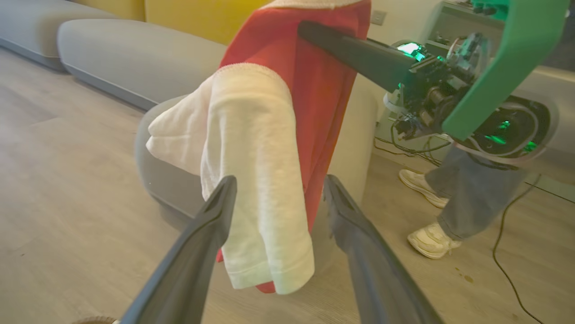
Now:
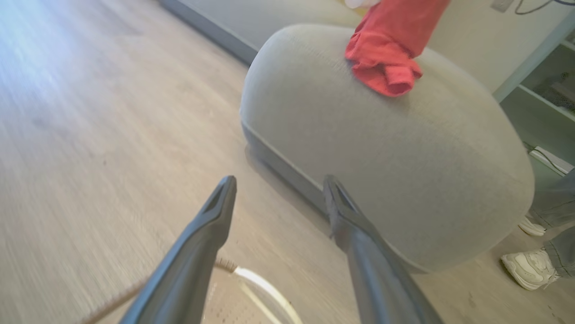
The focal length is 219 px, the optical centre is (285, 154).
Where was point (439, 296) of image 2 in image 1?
[344, 289]
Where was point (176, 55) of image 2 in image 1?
[92, 129]
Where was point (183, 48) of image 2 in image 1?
[100, 120]
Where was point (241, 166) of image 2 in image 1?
[154, 223]
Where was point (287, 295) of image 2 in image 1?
out of view
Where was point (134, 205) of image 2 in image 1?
[52, 287]
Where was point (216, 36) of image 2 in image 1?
[132, 100]
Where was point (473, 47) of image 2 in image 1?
hidden
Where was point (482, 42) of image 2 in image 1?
hidden
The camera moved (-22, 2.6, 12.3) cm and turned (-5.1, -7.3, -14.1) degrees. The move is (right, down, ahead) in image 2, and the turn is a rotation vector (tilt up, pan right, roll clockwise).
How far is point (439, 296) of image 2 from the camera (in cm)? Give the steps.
Same point in image 1: (344, 289)
Lens distortion: too large to triangulate
Estimated depth: about 51.5 cm
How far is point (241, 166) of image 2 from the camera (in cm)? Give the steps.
Same point in image 1: (154, 223)
Lens distortion: small
Corrected for the turn = (154, 223) rotated by (5.1, 7.3, 14.1) degrees = (182, 171)
Shift in x = 182 - 241 = -59 px
Pixels from centre = 182 - 285 = -103 px
Depth = (focal length * move right - pixels from centre * move ahead) / shift = (219 * (-22) - (-103) * 12.3) / (-59) = (-4818 - (-1266.9)) / (-59) = -3551.1 / (-59) = 60.2 cm
